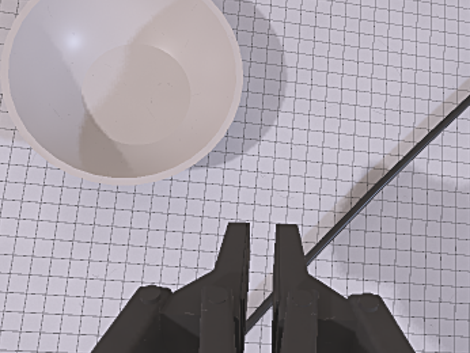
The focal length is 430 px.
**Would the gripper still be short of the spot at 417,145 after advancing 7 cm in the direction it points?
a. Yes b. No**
a

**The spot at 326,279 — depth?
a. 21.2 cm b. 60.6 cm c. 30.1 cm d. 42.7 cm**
a

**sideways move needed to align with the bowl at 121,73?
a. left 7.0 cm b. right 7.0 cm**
a

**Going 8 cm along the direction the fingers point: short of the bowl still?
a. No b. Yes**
b

